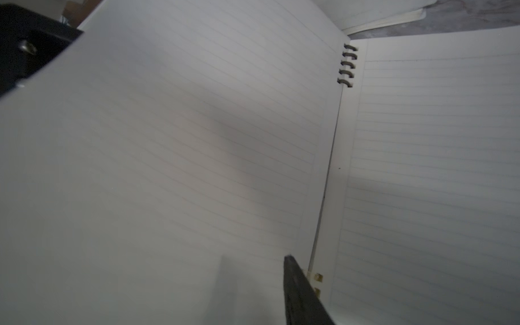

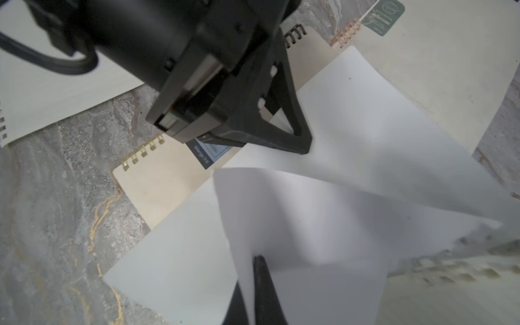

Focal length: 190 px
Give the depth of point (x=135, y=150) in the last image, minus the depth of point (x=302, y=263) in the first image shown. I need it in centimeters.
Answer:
3.1 cm
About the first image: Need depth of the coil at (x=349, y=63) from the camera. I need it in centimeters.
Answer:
20.4 cm
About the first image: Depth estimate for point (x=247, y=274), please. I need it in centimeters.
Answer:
13.3 cm
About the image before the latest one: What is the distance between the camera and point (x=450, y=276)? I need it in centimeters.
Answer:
12.9 cm
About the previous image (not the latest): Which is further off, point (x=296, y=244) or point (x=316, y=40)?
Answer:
point (x=316, y=40)
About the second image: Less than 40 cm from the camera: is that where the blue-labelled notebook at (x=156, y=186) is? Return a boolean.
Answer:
true
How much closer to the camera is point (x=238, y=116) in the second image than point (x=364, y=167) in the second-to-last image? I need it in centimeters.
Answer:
7.4 cm
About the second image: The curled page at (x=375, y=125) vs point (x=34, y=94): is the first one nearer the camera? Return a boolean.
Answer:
true
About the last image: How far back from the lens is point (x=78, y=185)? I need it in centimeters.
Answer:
17.9 cm
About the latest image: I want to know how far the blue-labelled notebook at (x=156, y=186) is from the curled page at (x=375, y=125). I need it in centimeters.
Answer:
20.8 cm
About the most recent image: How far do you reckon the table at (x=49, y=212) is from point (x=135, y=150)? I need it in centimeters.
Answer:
8.9 cm
